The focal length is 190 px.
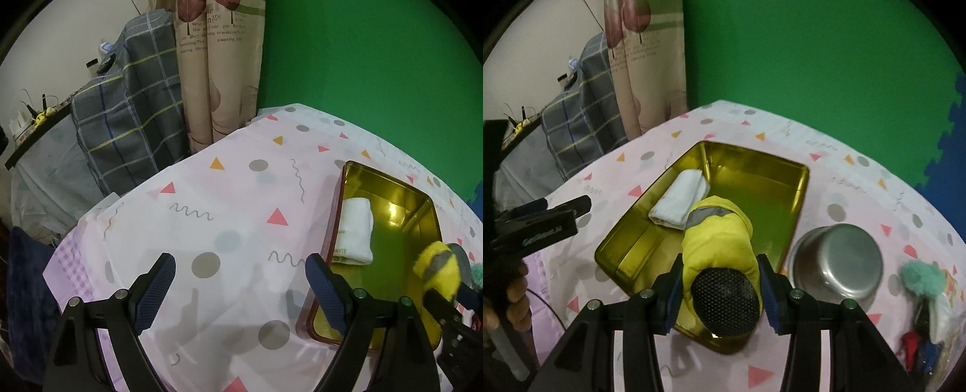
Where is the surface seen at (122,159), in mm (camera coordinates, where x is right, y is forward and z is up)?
(-408, 537, 155)

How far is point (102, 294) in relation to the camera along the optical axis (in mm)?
170

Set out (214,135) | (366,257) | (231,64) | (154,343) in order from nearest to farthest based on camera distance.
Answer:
(154,343) < (366,257) < (231,64) < (214,135)

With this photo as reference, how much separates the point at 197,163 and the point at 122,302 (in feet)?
0.912

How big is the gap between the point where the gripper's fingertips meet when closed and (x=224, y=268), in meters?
0.076

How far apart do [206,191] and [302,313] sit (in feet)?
0.678

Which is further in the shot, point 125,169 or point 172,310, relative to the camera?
point 125,169

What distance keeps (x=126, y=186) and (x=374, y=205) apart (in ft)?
2.419

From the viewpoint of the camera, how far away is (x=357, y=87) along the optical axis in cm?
34.0

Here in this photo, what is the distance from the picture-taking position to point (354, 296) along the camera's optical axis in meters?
0.066

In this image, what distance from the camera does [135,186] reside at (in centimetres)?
62.1

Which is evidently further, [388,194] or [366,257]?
[388,194]

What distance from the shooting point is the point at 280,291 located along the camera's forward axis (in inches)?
6.92

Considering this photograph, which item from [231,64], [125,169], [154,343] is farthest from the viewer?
[125,169]

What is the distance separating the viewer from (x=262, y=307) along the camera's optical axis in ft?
0.547

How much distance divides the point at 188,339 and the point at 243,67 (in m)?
0.539

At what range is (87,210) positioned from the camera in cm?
52.9

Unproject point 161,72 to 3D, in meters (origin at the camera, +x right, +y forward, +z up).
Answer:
(-0.277, 0.487, 0.465)

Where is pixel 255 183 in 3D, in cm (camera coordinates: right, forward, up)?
(2.2, 27.6, 3.1)

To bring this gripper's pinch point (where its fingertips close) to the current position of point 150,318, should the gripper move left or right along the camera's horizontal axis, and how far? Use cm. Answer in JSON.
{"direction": "left", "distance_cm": 4.3}

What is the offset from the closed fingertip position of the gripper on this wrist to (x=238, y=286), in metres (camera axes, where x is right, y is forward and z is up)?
(-0.002, 0.052, -0.051)

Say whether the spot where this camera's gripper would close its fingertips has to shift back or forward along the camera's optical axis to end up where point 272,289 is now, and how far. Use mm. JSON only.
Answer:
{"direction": "forward", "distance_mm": 48}

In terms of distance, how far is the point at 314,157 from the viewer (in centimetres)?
31.2

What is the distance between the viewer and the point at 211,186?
0.277 m

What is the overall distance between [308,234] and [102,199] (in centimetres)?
69.1

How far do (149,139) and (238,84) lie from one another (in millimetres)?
349

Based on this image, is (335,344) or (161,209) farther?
(161,209)
